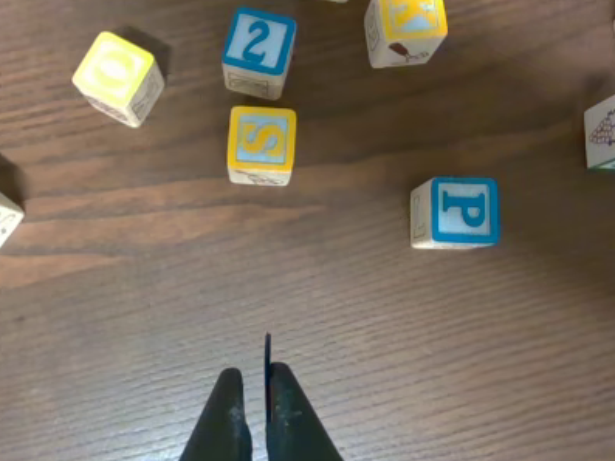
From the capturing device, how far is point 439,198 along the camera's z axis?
0.761 ft

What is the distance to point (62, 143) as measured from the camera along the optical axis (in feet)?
0.809

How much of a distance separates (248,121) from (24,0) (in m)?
0.150

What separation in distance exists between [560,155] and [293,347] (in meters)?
0.169

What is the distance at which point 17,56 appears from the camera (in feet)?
0.820

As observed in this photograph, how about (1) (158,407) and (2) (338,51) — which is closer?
(1) (158,407)

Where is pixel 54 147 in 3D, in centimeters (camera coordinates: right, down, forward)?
(-13.1, -4.3, 24.6)

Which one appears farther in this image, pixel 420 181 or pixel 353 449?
pixel 420 181

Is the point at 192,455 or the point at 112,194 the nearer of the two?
the point at 192,455

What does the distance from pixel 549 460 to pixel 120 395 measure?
208 mm

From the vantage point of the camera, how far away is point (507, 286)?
0.862ft

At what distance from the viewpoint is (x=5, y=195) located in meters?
0.240

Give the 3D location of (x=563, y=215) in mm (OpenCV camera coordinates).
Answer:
(128, -8, 271)

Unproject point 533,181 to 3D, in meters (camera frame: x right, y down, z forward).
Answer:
(0.114, -0.025, 0.272)

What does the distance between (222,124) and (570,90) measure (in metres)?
0.184

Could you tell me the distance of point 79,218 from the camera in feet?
0.796

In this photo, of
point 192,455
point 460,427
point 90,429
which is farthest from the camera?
point 460,427

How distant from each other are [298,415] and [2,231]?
0.214 metres

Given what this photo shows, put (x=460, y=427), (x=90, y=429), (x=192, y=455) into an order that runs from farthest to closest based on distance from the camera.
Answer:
(x=460, y=427) > (x=90, y=429) > (x=192, y=455)

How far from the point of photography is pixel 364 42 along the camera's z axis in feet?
0.892

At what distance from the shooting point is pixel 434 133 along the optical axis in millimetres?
269

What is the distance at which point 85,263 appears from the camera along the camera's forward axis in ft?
0.788

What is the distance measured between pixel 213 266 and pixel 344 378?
0.084 meters
